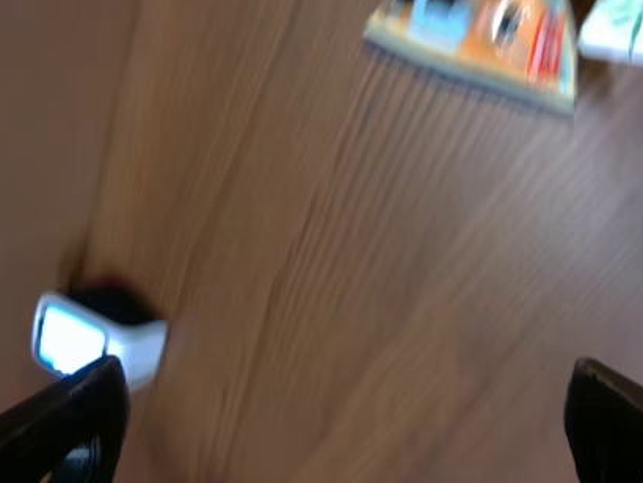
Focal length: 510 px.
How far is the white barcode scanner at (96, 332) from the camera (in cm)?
54.5
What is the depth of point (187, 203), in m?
0.521
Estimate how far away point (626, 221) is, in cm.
31.4
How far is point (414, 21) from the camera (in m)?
0.294
